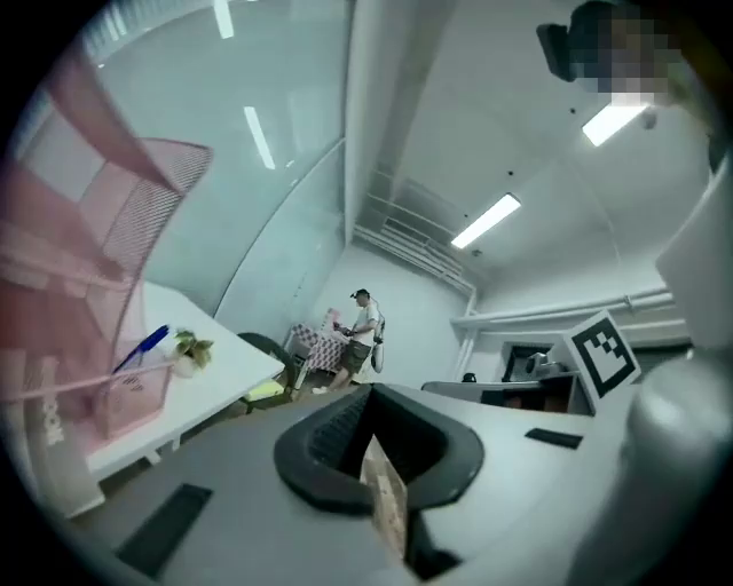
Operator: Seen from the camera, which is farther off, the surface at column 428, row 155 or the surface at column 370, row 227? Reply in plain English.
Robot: From the camera's viewpoint, the farther of the surface at column 428, row 155 and the surface at column 370, row 227 is the surface at column 370, row 227.
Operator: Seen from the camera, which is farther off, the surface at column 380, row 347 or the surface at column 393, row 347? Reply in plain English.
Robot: From the camera's viewpoint, the farther of the surface at column 380, row 347 and the surface at column 393, row 347 is the surface at column 393, row 347.
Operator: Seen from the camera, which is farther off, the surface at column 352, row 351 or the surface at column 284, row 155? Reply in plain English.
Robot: From the camera's viewpoint, the farther of the surface at column 352, row 351 and the surface at column 284, row 155 is the surface at column 352, row 351.
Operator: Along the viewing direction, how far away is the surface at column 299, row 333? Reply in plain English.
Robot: The picture puts the surface at column 299, row 333 at a depth of 2.20 m.
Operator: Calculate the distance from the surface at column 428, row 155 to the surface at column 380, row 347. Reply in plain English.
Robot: The real-world distance between the surface at column 428, row 155 and the surface at column 380, row 347 is approximately 2.65 m.
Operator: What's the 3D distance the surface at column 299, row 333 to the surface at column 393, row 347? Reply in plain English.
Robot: Measured in 3D, the distance from the surface at column 299, row 333 to the surface at column 393, row 347 is 1.70 m.
